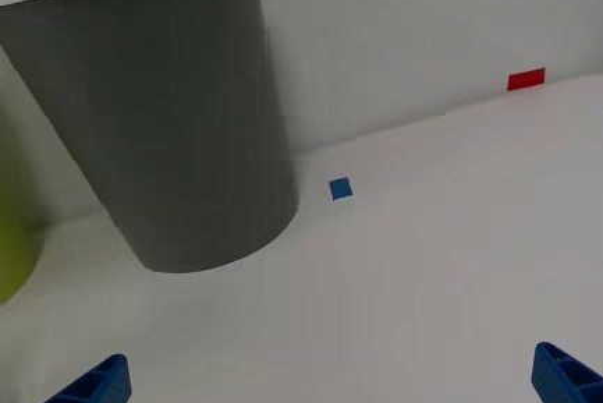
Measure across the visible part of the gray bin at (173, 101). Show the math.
Actual span ≈ 16.1 cm
Edge pixels: (68, 148), (274, 89)
Apparent span = √((274 - 68)² + (148 - 89)²) = 214 px
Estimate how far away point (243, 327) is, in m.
0.375
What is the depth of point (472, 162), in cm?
50.1
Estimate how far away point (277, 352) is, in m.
0.346
